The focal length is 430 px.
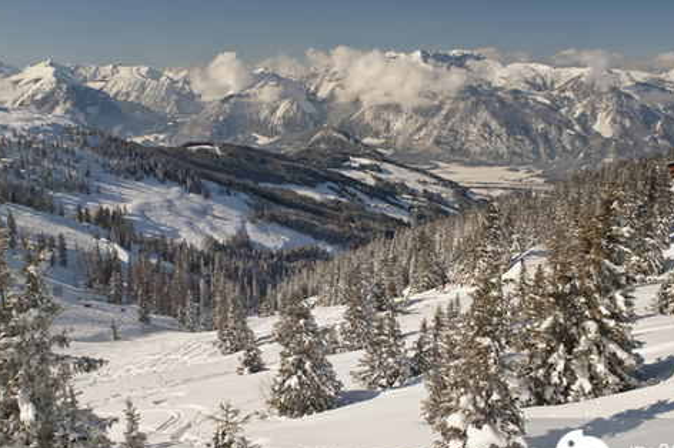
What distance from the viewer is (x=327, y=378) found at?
26044mm

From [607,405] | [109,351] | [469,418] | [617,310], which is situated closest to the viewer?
[469,418]

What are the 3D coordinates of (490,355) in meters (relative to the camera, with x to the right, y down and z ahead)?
(4.22, 3.74, 12.17)

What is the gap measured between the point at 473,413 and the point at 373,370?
20.0 meters

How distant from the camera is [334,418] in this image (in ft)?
72.1

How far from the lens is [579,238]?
20.5 meters

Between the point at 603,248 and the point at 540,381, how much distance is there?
20.9 feet

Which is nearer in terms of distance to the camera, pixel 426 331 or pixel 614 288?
pixel 614 288

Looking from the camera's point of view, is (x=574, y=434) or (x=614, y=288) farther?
(x=614, y=288)

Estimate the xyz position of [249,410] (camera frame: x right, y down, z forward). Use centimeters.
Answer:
(-578, 1218, 2677)

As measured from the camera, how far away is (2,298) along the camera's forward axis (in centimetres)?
1016

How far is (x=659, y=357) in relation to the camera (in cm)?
2263

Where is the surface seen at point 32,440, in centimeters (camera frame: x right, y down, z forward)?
(-756, 537, 969)

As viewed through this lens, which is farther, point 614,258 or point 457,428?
point 614,258

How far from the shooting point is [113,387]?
40.5 metres

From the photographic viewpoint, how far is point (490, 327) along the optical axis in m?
12.5

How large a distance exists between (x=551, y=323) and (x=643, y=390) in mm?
3798

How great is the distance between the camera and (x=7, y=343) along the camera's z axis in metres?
9.49

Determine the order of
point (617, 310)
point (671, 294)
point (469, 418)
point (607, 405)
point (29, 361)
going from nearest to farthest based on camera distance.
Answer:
point (29, 361), point (469, 418), point (607, 405), point (617, 310), point (671, 294)

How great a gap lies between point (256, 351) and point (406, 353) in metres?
13.3

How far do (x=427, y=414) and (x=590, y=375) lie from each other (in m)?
7.26

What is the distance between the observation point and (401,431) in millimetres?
18027

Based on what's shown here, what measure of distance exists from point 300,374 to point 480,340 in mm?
15281
